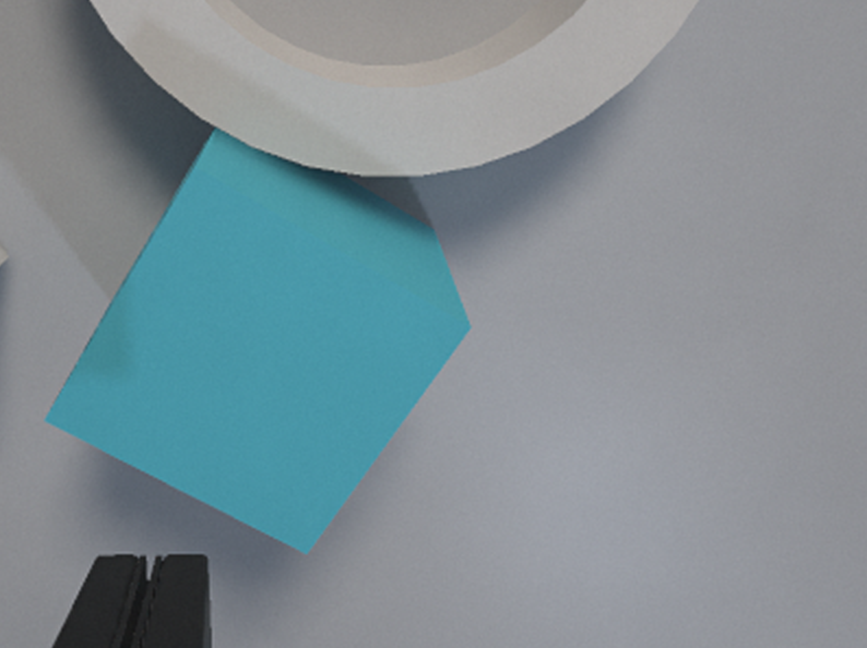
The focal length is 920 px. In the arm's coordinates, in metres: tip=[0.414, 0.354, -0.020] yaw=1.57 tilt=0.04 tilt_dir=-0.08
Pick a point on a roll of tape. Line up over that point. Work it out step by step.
Roll of tape: pixel (461, 97)
Where the gripper would land: (188, 473)
Gap right in the picture ≈ 0.042 m
Gap up in the picture ≈ 0.053 m
Picture right, in the arm's axes = (cos(yaw), sin(yaw)) = (cos(1.57), sin(1.57)) = (0.001, 1.000)
Picture up, in the arm's axes = (-sin(yaw), cos(yaw)) = (-1.000, 0.001)
Move = gap right × picture right + gap up × picture up = 0.042 × (0.001, 1.000) + 0.053 × (-1.000, 0.001) = (-0.053, 0.042) m
Target = tip + move = (0.414, 0.354) + (-0.053, 0.042) = (0.361, 0.396) m
Distance to move = √((-0.053)² + 0.042²) = 0.068 m
Lined up before moving (within 0.02 m)? 0.068 ≥ 0.02, so no
